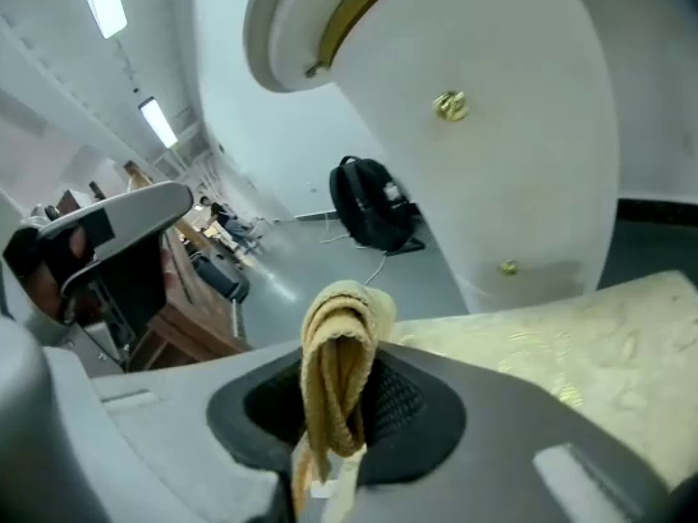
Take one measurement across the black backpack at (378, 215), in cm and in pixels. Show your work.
Actual span ~ 52.1 cm
Edge pixels: (340, 165), (402, 246)
Apparent span = sqrt((402 - 340)**2 + (246 - 165)**2) = 102 px
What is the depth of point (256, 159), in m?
2.137
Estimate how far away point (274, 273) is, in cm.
202.4
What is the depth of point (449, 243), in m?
0.317
